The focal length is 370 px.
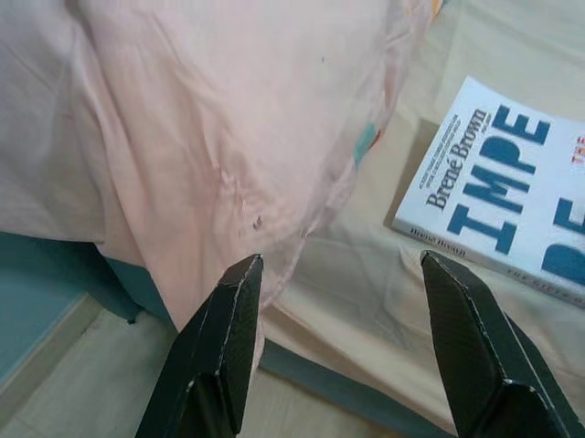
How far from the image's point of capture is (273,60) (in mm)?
165

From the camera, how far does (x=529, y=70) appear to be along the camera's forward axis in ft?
1.375

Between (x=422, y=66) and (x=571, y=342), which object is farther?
(x=422, y=66)

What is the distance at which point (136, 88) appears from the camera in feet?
0.521

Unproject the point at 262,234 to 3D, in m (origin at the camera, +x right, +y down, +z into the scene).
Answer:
(-0.014, 0.006, 0.153)

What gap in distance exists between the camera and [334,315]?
288 mm

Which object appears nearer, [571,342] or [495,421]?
[495,421]

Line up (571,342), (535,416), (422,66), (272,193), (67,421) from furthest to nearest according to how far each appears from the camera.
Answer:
(67,421) → (422,66) → (571,342) → (272,193) → (535,416)

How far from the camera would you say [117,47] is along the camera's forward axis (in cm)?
15.7

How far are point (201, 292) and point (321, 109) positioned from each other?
10.0 cm

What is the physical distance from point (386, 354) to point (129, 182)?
0.722ft

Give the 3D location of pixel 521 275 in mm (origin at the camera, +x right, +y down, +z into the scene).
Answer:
(138, 33, 228)

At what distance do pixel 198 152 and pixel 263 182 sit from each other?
3.1cm

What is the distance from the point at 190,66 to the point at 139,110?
3.2 cm

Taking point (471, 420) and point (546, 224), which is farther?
point (546, 224)

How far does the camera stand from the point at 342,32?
19.5cm

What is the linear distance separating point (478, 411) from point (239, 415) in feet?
0.160

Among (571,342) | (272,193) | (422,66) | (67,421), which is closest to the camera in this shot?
(272,193)

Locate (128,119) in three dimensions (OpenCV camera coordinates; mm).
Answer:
(-76, -46, 166)

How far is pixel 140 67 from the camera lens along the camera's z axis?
0.511 feet

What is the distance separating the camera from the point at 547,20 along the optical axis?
50.8cm

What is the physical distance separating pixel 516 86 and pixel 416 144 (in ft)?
0.595

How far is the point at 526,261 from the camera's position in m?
0.228
